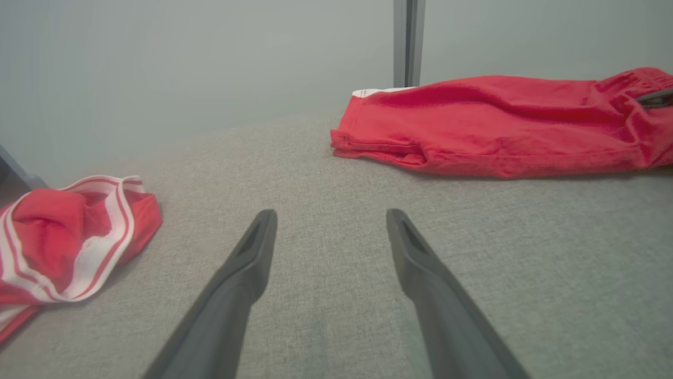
1. Distance of the point at (x=611, y=218) from the lens (inches)? A rough figure will do. Use a full sentence.
Seen from the camera, the point at (x=611, y=218) lies at a depth of 7 in.
2. Which has the larger distance to the camera, the point at (x=270, y=313) or the point at (x=71, y=148)? Use a full sentence.
Depth comparison of the point at (x=270, y=313) and the point at (x=71, y=148): the farther is the point at (x=71, y=148).
3. Tell me the distance between the camera and the point at (x=78, y=63). Answer in inches. A rough figure will do. Use a full sentence.
The camera is separated from the point at (x=78, y=63) by 20 in.
